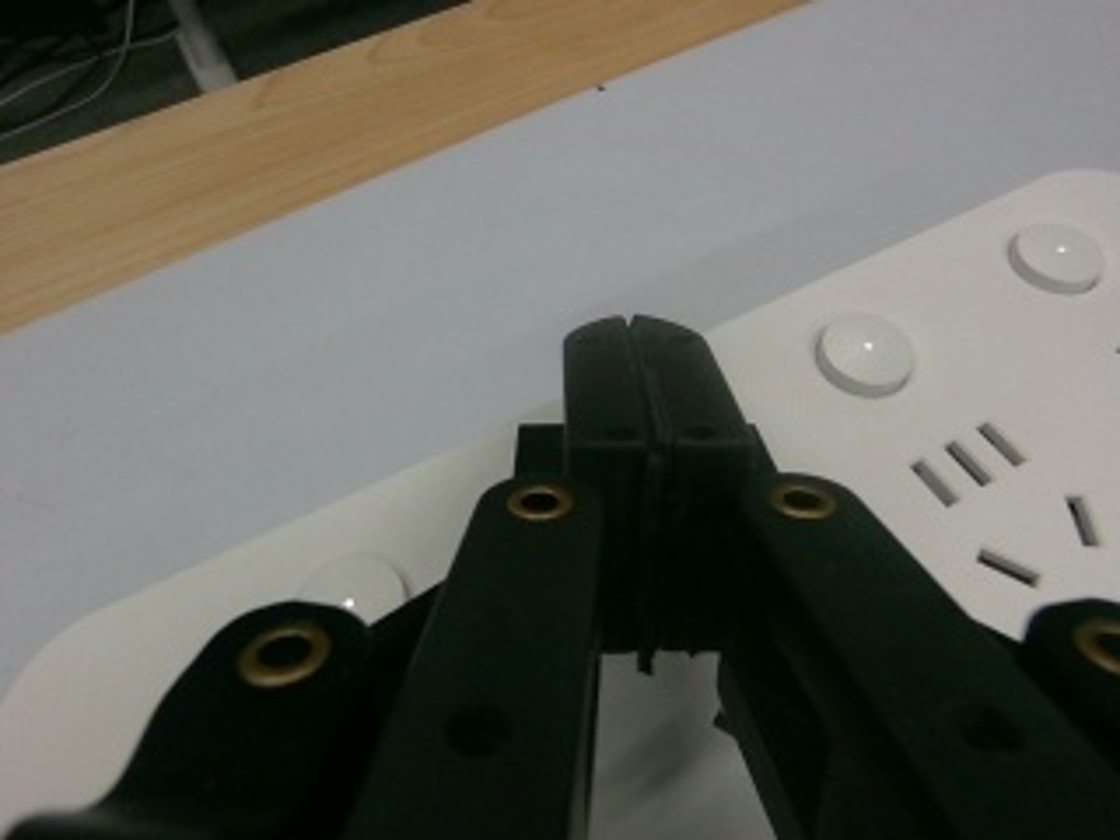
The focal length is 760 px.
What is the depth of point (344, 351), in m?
0.165
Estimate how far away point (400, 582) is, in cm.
9.8
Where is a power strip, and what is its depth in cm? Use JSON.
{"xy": [1062, 435], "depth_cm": 11.1}
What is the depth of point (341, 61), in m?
0.264
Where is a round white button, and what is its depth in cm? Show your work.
Pixel: (862, 351)
Edge pixels: (818, 340), (911, 371)
Apparent size = sqrt((911 - 818)^2 + (371 - 340)^2) = 98 px
Actual size ≈ 1.5 cm
Depth = focal length * actual size / apparent size = 760 * 1.5 / 98 = 11.6 cm
